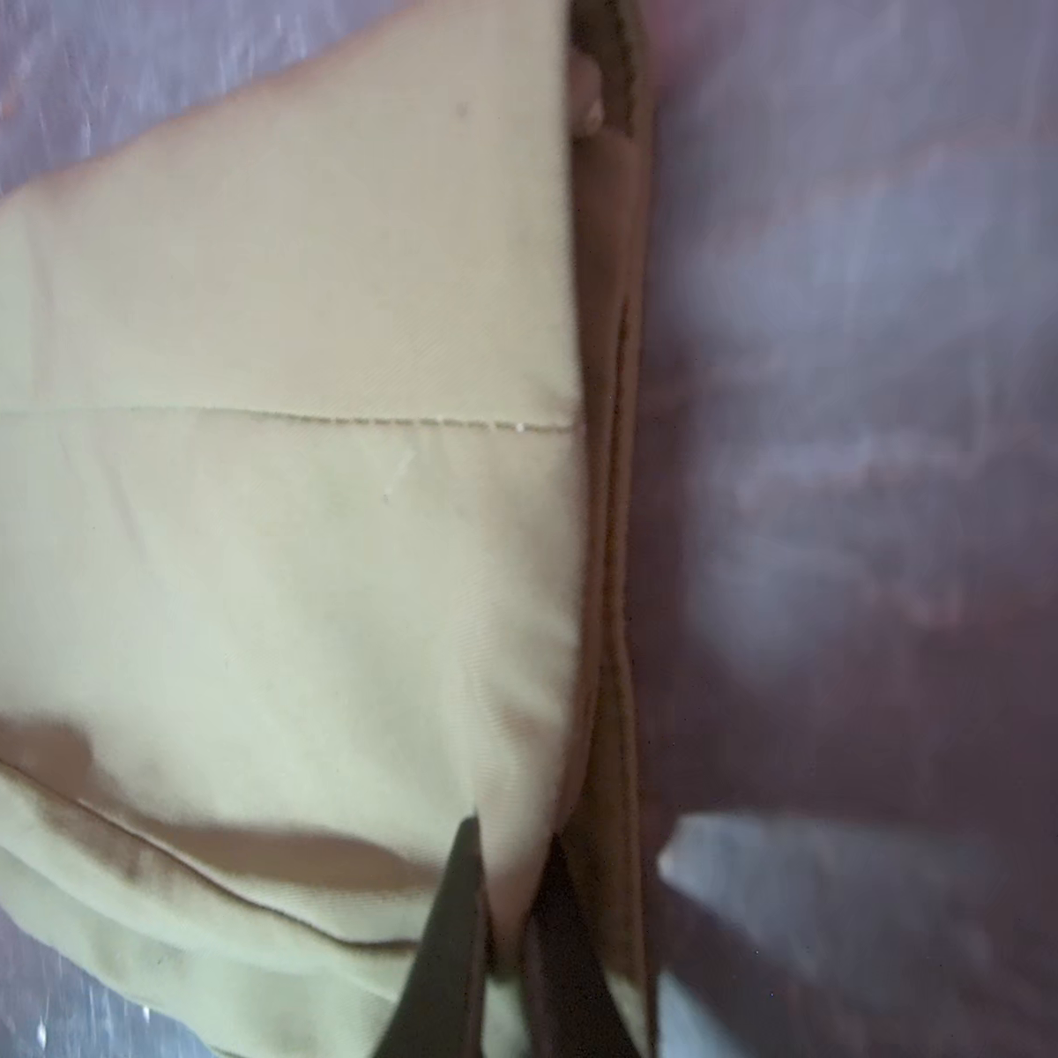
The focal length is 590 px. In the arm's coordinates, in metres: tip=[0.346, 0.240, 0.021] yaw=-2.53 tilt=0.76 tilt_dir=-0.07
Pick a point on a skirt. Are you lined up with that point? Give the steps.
Skirt: pixel (226, 551)
Where the gripper would land if lowered vertically: (526, 835)
Gap right in the image ≈ -0.051 m
Gap up in the image ≈ 0.044 m
Image right, in the arm's axes = (cos(yaw), sin(yaw)) = (cos(-2.53), sin(-2.53)) = (-0.819, -0.574)
Image up, in the arm's axes = (-sin(yaw), cos(yaw)) = (0.574, -0.819)
Move = gap right * image right + gap up * image up = -0.051 * (-0.819, -0.574) + 0.044 * (0.574, -0.819) = (0.067, -0.007) m
New position = tip + move = (0.346, 0.240) + (0.067, -0.007) = (0.413, 0.233) m
Distance to move = sqrt(0.067^2 + (-0.007)^2) = 0.067 m
Lined up (within 0.02 m)? 0.067 >= 0.02, so no
